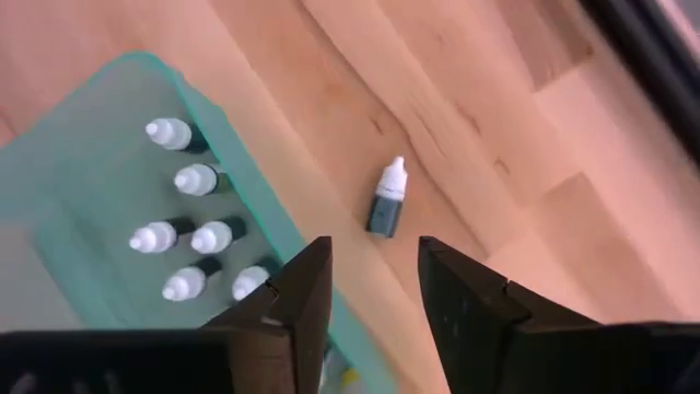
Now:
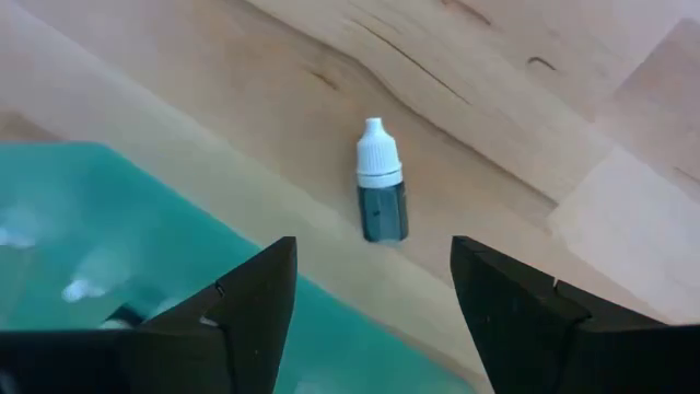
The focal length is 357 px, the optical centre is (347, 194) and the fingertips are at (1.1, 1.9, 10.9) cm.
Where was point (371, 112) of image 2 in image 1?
[398, 153]
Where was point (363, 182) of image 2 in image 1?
[380, 191]
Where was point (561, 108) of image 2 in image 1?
[506, 196]
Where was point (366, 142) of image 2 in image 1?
[391, 169]
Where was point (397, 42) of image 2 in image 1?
[427, 121]
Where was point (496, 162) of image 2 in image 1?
[460, 215]
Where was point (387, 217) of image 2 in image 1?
[385, 219]
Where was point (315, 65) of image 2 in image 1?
[374, 114]
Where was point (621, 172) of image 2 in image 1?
[531, 249]
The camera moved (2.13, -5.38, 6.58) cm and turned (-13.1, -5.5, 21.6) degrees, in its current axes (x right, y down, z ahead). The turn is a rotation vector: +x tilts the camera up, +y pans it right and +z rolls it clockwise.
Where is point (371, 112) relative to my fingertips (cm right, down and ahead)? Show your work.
In image 1: (398, 153)
Lens distortion: small
Corrected for the turn = (398, 153) rotated by (13.1, 5.5, -21.6) degrees = (401, 43)
Parallax in y = 43 - 112 = -69 px
Pixels from centre = 43 - 194 = -151 px
Depth = (focal length × move down - pixels from centre × move ahead) / parallax = (357 × (-5.38) - (-151) × 6.58) / (-69) = (-1920.66 - (-993.58)) / (-69) = -927.08 / (-69) = 13.4 cm
Right of the camera = (x - centre x) × depth / focal length = (371 - 347) × 13.4 / 357 = 0.9 cm
Down from the camera = (y - centre y) × depth / focal length = (112 - 194) × 13.4 / 357 = -3.1 cm
Offset = (right, down, depth) - fingertips = (0.9, -3.1, 13.4) - (1.1, 1.9, 10.9) = (-0.2, -5.0, 2.5) cm
Would the fingertips close on that exact spot? no
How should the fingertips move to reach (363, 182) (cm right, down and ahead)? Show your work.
In image 1: (380, 191)
Lens distortion: small
Corrected for the turn = (380, 191) rotated by (13.1, 5.5, -21.6) degrees = (397, 90)
Parallax in y = 90 - 182 = -92 px
Pixels from centre = 90 - 194 = -104 px
Depth = (focal length × move down - pixels from centre × move ahead) / parallax = (357 × (-5.38) - (-104) × 6.58) / (-92) = (-1920.66 - (-684.32)) / (-92) = -1236.34 / (-92) = 13.4 cm
Right of the camera = (x - centre x) × depth / focal length = (363 - 347) × 13.4 / 357 = 0.6 cm
Down from the camera = (y - centre y) × depth / focal length = (182 - 194) × 13.4 / 357 = -0.5 cm
Offset = (right, down, depth) - fingertips = (0.6, -0.5, 13.4) - (1.1, 1.9, 10.9) = (-0.5, -2.4, 2.5) cm
Would the fingertips close on that exact spot? no
